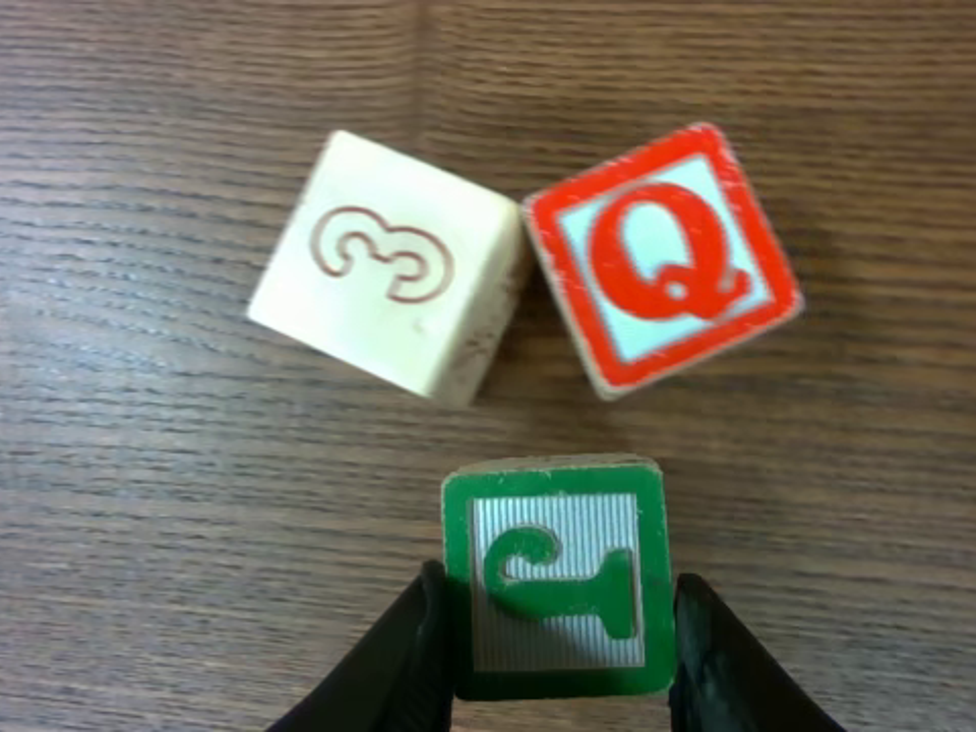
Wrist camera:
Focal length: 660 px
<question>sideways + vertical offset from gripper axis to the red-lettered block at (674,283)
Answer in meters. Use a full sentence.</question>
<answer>The alignment correction needed for the red-lettered block at (674,283) in the gripper's frame is 0.015 meters to the right and 0.044 meters up.</answer>
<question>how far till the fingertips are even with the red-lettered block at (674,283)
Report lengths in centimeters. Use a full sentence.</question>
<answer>Along the gripper's pointing direction, the red-lettered block at (674,283) lies ahead of the fingertips by 1.4 centimeters.</answer>
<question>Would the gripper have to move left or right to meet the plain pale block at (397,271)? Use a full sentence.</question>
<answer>With the gripper as reference, the plain pale block at (397,271) sits to the left.</answer>
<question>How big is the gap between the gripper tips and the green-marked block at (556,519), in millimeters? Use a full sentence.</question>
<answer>The distance separating the green-marked block at (556,519) from the fingertips is 16 millimeters.</answer>
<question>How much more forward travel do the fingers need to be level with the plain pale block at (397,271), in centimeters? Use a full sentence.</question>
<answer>The approach depth from the fingertips to the plain pale block at (397,271) is about 1.6 centimeters.</answer>
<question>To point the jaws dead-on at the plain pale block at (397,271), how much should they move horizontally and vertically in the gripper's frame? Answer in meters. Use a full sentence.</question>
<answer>To center the plain pale block at (397,271) on the tool axis, the gripper moves 0.023 meters to the left and 0.045 meters up.</answer>
